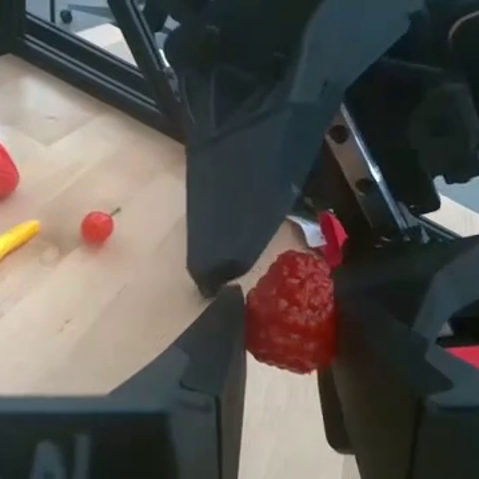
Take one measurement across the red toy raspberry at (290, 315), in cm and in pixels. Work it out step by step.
True span ≈ 2.7 cm
Edge pixels: (289, 369), (293, 251)
Apparent span = sqrt((293 - 289)^2 + (369 - 251)^2) = 118 px
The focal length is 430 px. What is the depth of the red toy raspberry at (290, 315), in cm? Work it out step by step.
Distance from the camera = focal length * true span / apparent span = 430 * 2.7 / 118 = 9.8 cm
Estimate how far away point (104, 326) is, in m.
0.290
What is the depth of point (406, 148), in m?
0.139
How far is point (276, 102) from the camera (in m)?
0.088
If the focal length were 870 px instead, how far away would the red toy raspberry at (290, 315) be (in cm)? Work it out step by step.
Distance from the camera = focal length * true span / apparent span = 870 * 2.7 / 118 = 19.9 cm
